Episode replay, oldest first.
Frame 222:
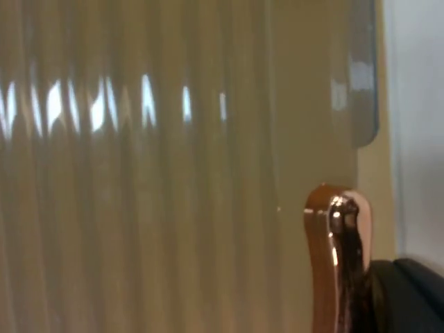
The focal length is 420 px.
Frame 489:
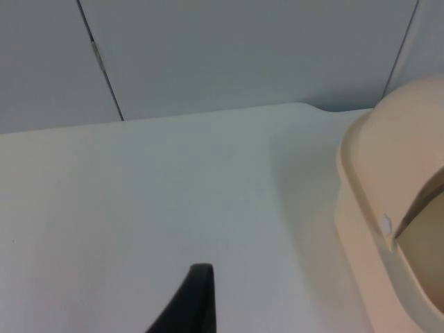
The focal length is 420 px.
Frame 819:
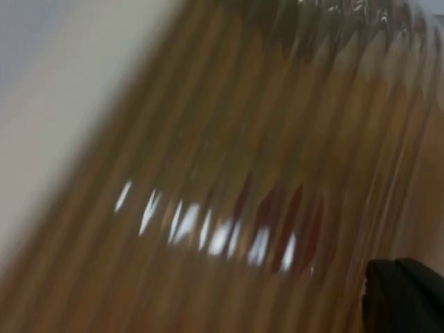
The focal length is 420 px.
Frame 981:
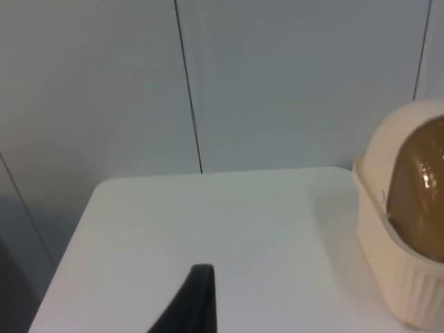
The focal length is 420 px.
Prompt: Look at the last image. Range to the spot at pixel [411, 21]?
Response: Approximately 67.7 centimeters.

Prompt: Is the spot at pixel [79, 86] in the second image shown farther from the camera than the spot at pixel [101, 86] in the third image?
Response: Yes.

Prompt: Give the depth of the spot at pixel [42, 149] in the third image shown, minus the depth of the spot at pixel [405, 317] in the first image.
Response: 30.8 centimeters.

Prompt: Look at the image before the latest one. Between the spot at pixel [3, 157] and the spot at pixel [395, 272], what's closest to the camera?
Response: The spot at pixel [395, 272].

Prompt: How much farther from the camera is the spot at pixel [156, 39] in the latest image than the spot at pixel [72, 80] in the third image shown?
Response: 28.2 centimeters.

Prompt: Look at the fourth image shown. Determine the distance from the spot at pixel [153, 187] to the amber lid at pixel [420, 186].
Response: Approximately 50.6 centimeters.

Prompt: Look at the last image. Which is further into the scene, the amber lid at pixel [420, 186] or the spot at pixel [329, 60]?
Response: The spot at pixel [329, 60].

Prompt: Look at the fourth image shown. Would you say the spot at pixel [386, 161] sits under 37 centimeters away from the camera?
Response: No.

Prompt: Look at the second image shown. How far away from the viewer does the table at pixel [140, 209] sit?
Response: Approximately 54.7 centimeters.

